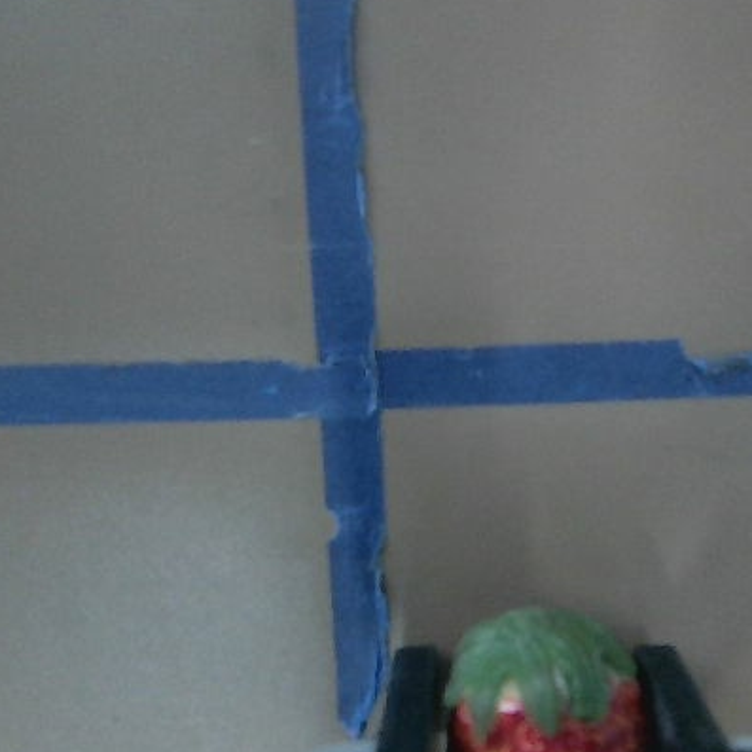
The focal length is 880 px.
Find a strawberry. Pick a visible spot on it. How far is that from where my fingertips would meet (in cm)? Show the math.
Where the fingertips would meet: at (533, 700), depth ~ 16.0 cm
Strawberry: at (546, 730), depth ~ 12.8 cm
Forward = object depth - fingertip depth = 12.8 - 16.0 = -3.2 cm
Right of the fingertips ~ -0.1 cm
Down from the fingertips ~ -0.7 cm
Total distance = sqrt(forward**2 + right**2 + down**2) = sqrt((-3.2)**2 + (-0.1)**2 + (-0.7)**2) = 3.3 cm
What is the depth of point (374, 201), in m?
0.137
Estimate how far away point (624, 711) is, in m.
0.133
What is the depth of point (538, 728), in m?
0.128
